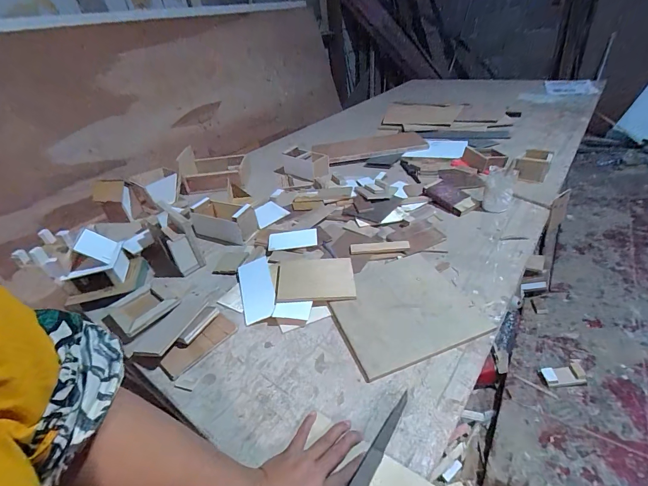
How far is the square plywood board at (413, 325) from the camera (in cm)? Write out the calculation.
Endpoints: (356, 364), (482, 309)
Real span ≈ 26.5 cm
Span in the image = √((482 − 356)² + (364 − 309)²) = 137 px
Focal length ≈ 330 px
Depth = focal length × real span ÷ span in the image = 330 × 26.5 ÷ 137 = 63.8 cm
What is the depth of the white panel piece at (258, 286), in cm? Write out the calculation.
Endpoints: (252, 260), (262, 320)
Real span ≈ 12.9 cm
Span in the image = √((262 − 252)² + (320 − 260)²) = 61 px
Depth = focal length × real span ÷ span in the image = 330 × 12.9 ÷ 61 = 69.8 cm
